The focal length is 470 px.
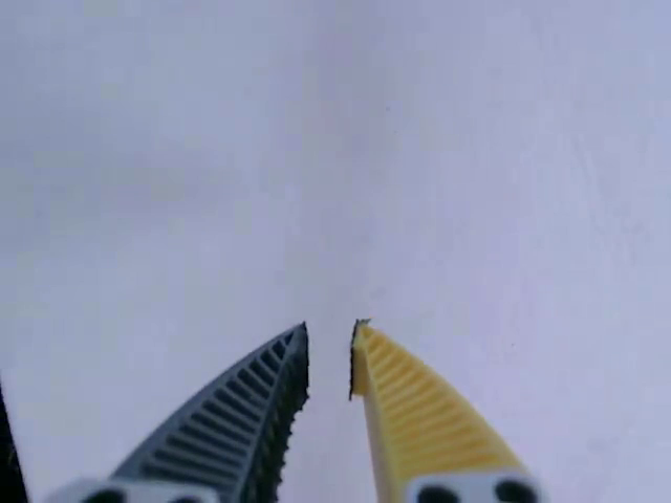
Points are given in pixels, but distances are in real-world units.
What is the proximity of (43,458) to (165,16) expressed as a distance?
0.21 meters

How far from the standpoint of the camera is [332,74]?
0.744ft

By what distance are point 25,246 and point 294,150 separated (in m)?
0.13

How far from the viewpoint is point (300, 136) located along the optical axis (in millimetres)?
224

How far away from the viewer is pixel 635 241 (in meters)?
0.22

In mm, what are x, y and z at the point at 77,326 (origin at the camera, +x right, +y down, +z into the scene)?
(-119, 33, 217)

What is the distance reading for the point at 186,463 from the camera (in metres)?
0.08

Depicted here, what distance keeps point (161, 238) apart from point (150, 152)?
41 mm

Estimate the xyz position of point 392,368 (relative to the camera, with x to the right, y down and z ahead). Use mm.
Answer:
(13, 27, 111)

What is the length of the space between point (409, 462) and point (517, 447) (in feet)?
0.50

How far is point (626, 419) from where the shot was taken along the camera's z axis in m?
0.21

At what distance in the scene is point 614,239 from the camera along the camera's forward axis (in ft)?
0.72

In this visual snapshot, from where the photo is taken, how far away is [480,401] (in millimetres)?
214

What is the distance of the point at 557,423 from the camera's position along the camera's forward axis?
0.21 meters

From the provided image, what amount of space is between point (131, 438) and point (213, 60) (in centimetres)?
17.9

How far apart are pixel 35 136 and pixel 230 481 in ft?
0.70

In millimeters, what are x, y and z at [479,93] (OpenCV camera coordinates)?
(68, -76, 226)

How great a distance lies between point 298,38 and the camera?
22.9cm
